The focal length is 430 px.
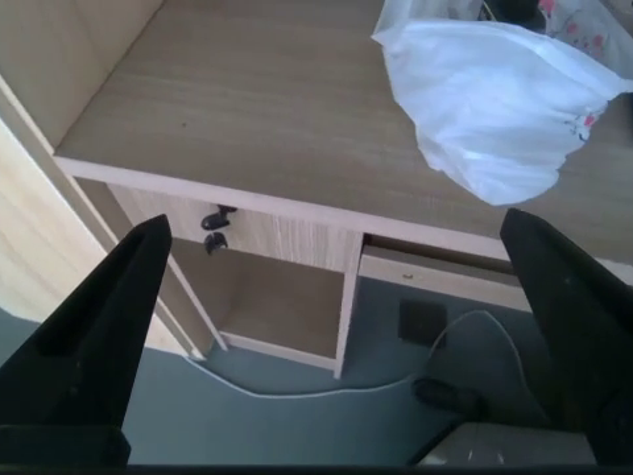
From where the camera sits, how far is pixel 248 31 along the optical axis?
21.27 inches

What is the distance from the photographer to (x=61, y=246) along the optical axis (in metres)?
0.582

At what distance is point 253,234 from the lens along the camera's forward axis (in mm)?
494

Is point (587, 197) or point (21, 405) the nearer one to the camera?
point (21, 405)

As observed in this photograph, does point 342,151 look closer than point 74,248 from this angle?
Yes

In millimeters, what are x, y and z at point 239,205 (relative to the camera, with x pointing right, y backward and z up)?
(-76, -420, 31)

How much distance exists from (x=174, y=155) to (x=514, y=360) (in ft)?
3.065

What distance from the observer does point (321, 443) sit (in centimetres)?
92.9

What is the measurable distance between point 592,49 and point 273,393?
85.5cm

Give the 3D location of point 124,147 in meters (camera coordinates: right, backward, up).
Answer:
(-0.196, -0.433, 0.092)

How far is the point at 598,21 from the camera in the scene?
19.22 inches

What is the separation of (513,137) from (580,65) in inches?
2.69

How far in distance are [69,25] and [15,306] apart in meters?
0.769

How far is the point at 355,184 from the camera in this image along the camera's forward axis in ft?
1.347

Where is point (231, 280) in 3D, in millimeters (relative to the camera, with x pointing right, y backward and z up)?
(-188, -944, -97)

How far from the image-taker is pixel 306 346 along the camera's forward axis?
0.935 metres

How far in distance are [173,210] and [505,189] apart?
1.126 feet

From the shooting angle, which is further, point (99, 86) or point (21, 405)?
point (99, 86)

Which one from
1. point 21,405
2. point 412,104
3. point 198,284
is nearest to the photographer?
point 21,405

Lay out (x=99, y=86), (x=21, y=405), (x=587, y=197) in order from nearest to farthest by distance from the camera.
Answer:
(x=21, y=405), (x=587, y=197), (x=99, y=86)

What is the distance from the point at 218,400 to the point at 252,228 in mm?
641

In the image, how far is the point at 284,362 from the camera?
1024 millimetres

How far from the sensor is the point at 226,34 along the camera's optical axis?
1.760ft
